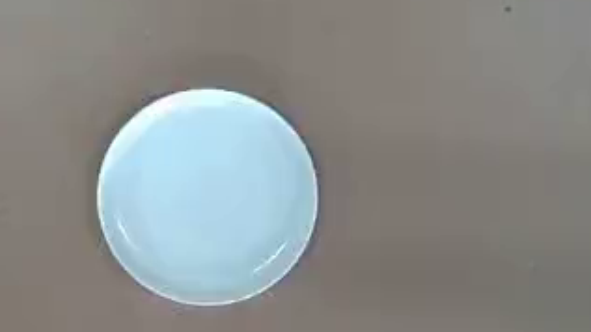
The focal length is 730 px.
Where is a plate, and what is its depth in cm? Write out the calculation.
Position in the image: (206, 196)
Edges: (97, 196), (319, 196)
Apparent span = 319 - 97 = 222 px
Real span ~ 18.8 cm
Distance from the camera = focal length * real span / apparent span = 730 * 18.8 / 222 = 61.8 cm
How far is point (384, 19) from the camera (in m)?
0.599
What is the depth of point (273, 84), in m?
0.611
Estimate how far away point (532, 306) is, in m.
0.649
